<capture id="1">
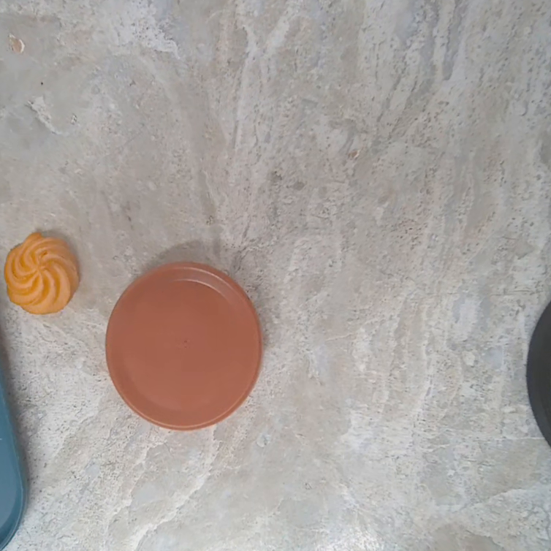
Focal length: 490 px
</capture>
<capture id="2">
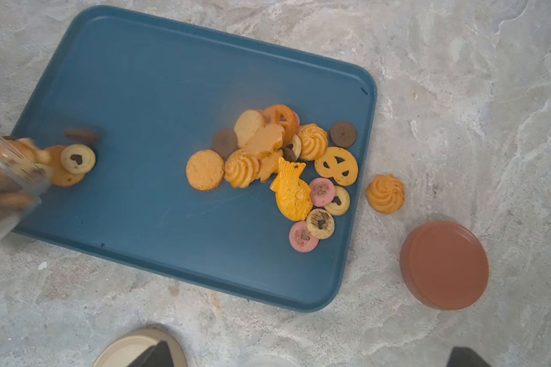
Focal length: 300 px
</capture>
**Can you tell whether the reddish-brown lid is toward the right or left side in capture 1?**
left

